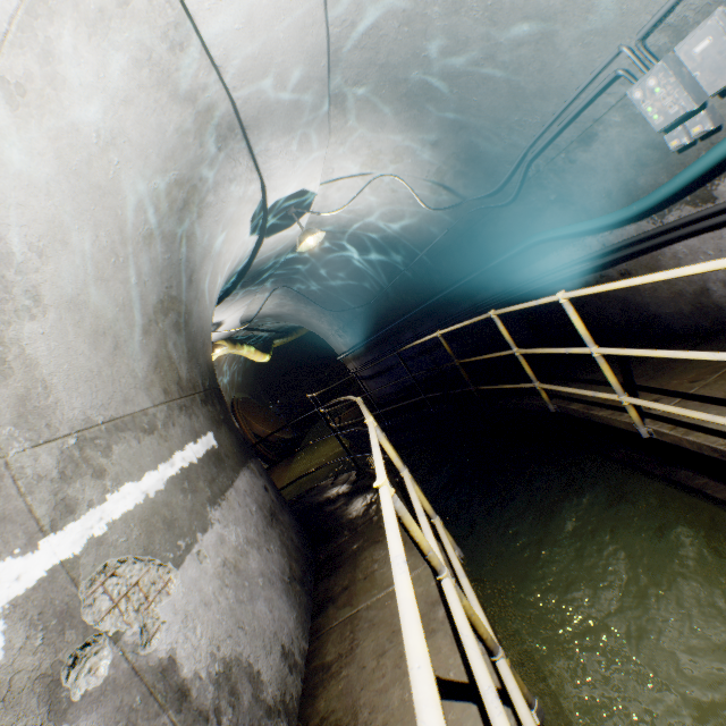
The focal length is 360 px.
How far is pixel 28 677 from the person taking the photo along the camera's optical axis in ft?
4.22

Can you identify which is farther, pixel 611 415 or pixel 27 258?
pixel 611 415

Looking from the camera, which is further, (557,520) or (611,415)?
(557,520)

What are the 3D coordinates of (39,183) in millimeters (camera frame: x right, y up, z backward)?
(-1591, 883, -1783)

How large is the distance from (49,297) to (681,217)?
15.1 feet

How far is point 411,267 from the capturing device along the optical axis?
693cm

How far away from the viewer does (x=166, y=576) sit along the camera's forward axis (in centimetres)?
206

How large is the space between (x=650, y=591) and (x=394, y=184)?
5204mm

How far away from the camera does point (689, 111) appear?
2.45m

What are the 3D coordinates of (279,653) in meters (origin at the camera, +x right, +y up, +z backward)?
(-0.58, -2.04, -2.55)

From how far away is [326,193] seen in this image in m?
5.23

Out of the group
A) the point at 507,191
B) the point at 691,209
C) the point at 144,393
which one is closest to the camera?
the point at 144,393

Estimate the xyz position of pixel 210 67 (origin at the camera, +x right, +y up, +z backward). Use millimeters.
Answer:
(-1011, 1959, -2406)

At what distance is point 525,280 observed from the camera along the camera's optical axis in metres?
5.20

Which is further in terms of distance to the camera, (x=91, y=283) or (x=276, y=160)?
(x=276, y=160)

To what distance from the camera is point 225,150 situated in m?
3.15

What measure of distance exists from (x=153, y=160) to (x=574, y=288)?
4679 mm

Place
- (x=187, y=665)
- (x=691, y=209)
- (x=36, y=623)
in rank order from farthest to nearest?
(x=691, y=209)
(x=187, y=665)
(x=36, y=623)

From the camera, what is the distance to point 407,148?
441 cm

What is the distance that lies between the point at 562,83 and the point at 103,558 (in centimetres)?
458

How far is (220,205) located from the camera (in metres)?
3.66

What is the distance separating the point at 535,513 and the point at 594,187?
353cm

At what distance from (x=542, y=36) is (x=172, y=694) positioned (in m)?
4.76
